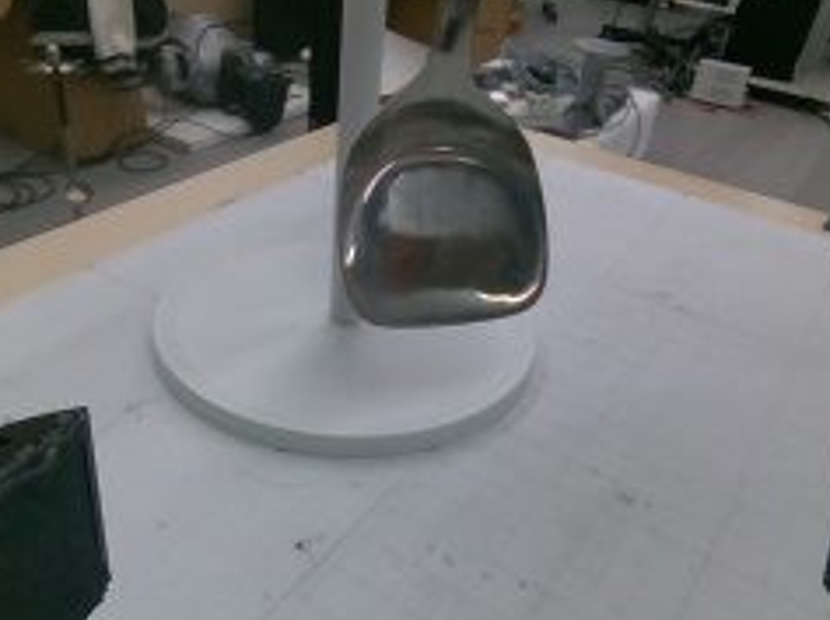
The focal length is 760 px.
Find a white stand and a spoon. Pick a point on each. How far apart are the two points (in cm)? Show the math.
White stand: at (313, 383), depth ≈ 37.4 cm
Spoon: at (443, 232), depth ≈ 28.8 cm
Offset in the image plane ≈ 8.0 cm
Depth offset = 37.4 - 28.8 = 8.6 cm
Total distance = sqrt(offset in the image plane^2 + depth offset^2) = sqrt(8.0^2 + 8.6^2) = 11.7 cm
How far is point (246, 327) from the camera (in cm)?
40.8
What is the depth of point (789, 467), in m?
0.368
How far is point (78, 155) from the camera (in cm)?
208.8
